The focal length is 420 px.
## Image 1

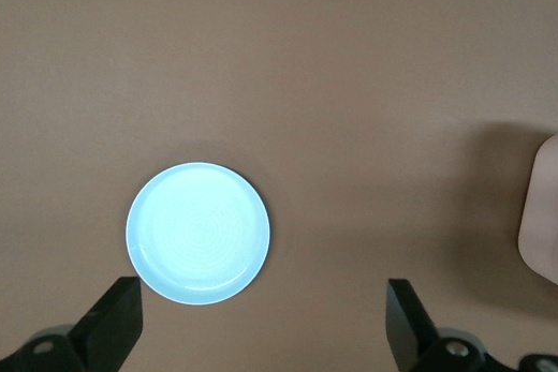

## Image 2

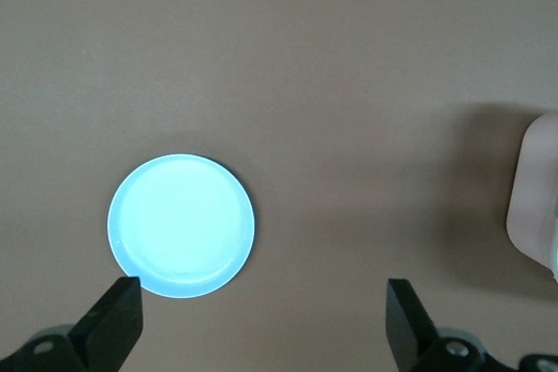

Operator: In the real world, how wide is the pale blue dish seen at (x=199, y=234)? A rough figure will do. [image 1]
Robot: That'd be about 19 centimeters.
